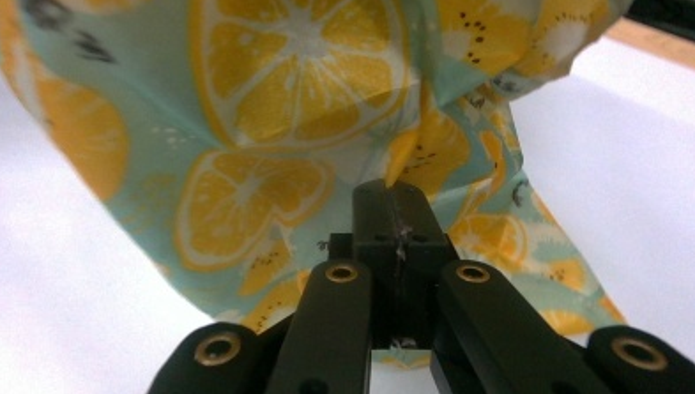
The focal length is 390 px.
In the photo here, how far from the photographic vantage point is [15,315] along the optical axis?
0.19 metres

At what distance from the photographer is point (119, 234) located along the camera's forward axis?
21.7 cm

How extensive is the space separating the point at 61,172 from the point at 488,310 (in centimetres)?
27.5

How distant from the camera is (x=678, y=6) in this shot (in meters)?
1.54

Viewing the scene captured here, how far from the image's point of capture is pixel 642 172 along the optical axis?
25.8 centimetres

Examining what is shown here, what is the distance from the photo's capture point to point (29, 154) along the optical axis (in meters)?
0.25

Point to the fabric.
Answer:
[400,158]

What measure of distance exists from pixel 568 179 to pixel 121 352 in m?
0.28

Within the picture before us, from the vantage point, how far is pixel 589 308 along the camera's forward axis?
183 mm

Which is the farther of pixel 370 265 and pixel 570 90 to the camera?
pixel 570 90

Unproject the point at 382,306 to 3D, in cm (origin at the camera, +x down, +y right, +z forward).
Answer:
(2.4, 0.8, 8.4)

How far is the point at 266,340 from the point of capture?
0.207 ft

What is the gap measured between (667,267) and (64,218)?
350 millimetres

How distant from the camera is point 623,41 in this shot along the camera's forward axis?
0.36 metres

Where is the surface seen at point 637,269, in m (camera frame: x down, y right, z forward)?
(0.041, 0.164, 0.216)

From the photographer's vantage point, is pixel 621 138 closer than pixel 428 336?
No

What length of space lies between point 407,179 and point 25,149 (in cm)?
26.8

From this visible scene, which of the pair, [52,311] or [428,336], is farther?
[52,311]

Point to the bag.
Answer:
(282, 98)
